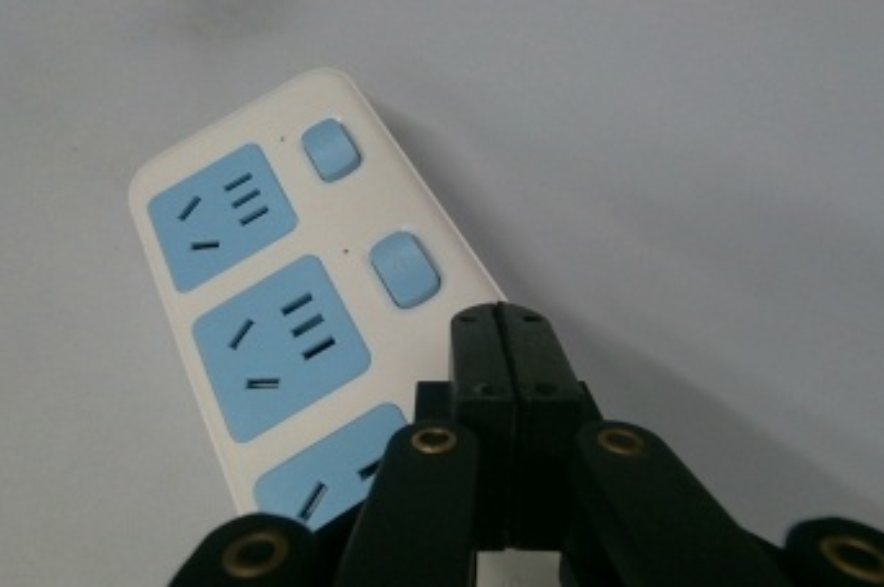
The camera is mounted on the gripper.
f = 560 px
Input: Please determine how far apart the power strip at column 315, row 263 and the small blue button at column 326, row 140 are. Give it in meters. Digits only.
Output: 0.036
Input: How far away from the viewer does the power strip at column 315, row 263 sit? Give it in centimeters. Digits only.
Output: 13.0
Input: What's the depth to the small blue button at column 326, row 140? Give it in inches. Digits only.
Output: 5.7
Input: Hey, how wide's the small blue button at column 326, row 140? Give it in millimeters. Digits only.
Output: 10
